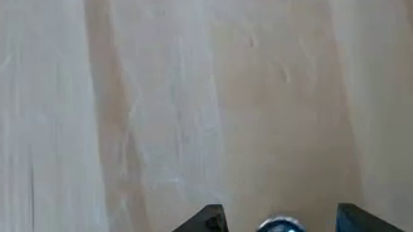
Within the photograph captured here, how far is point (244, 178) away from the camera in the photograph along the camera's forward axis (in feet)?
0.438

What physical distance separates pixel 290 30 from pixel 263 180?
0.169 feet

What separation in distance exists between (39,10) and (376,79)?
12.2 centimetres

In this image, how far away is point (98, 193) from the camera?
142 mm

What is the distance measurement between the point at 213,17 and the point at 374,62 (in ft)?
0.187

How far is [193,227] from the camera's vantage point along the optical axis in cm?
8.7

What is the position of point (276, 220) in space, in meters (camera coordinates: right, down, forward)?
(0.023, 0.034, 0.129)

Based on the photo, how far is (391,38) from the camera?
13.2cm

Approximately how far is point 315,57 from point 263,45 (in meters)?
0.018

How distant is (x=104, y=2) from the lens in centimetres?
15.4

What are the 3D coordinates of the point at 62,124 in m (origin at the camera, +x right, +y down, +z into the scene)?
(-0.050, 0.003, 0.149)

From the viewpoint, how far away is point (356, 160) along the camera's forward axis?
12.8cm

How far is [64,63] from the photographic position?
15.2cm

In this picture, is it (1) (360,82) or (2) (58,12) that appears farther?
(2) (58,12)

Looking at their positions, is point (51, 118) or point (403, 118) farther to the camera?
point (51, 118)

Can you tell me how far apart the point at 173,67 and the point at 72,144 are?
44mm

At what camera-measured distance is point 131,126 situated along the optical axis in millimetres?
144

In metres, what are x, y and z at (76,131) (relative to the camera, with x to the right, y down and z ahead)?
(-0.045, 0.006, 0.147)

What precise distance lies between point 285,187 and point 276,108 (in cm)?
2.6

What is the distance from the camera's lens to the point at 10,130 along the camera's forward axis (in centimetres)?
15.2
